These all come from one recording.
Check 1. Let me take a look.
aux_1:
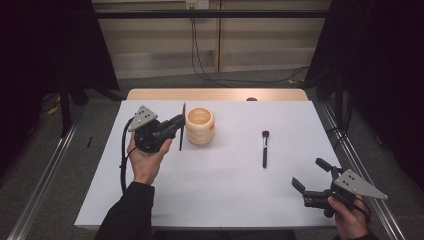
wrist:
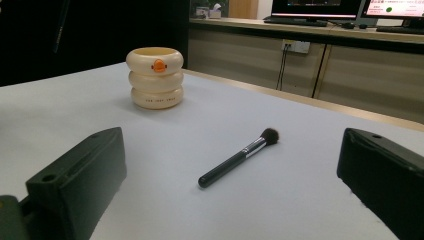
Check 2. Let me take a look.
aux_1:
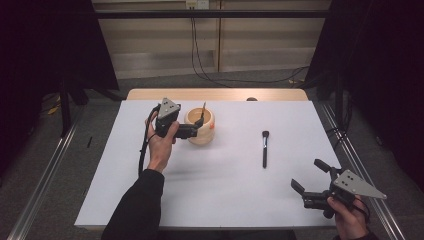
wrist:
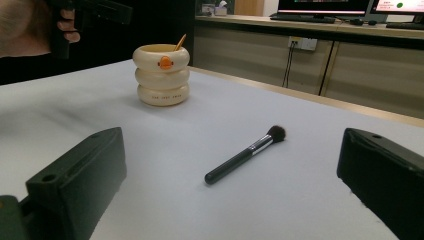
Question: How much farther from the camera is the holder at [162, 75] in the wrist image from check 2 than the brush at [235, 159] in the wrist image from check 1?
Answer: 0.106 meters

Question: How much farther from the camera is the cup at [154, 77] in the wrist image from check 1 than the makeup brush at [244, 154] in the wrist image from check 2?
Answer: 0.103 meters

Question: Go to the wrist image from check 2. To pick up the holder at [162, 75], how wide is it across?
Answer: 0.097 meters

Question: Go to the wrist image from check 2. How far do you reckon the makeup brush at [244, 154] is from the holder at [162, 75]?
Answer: 0.202 meters

